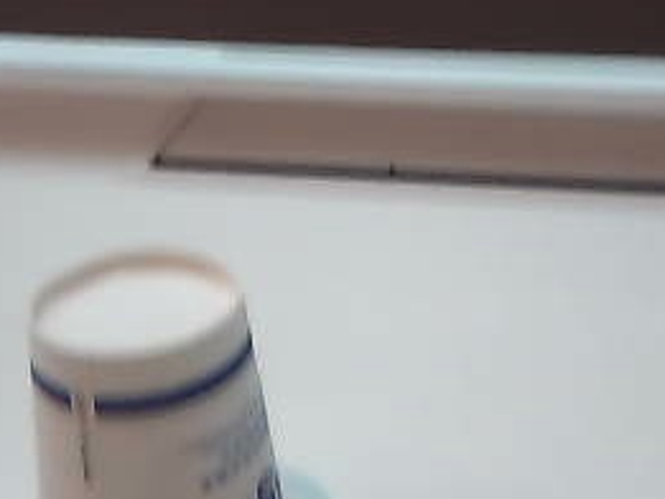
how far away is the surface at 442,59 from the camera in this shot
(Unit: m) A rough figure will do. about 0.69 meters
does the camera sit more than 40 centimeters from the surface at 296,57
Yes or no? yes
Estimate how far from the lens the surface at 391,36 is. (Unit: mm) about 660 millimeters
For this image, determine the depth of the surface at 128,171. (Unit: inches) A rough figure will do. about 23 inches
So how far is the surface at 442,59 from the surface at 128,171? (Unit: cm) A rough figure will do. about 21 centimeters
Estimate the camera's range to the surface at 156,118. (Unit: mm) about 644 millimeters
